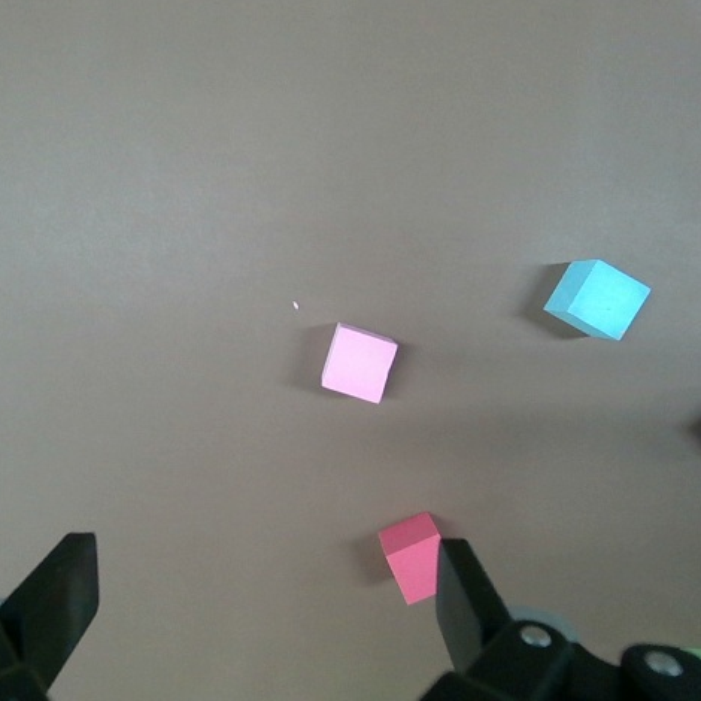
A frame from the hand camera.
With x counting up from the image's left edge, would assigning the placed pink block near (361, 357)'s x to the light blue block near (600, 299) by mistake give an x that is too small or too large? too small
Which side of the light blue block near (600, 299) would I tap, left or right as seen in the image, to move it farther from the placed pink block near (361, 357)? left
